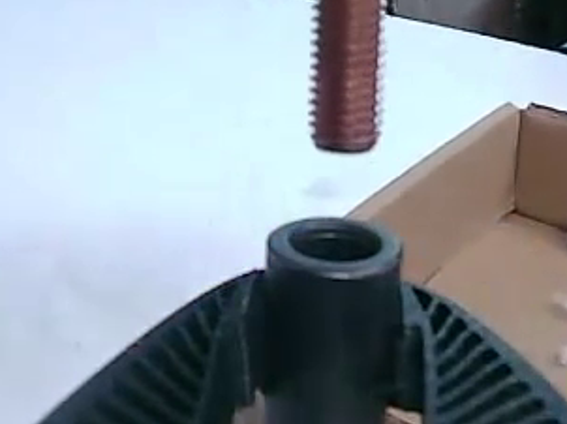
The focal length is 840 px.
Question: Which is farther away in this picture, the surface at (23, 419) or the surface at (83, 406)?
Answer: the surface at (23, 419)

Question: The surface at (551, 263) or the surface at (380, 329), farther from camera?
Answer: the surface at (551, 263)

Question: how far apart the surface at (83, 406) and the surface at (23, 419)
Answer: around 151 millimeters

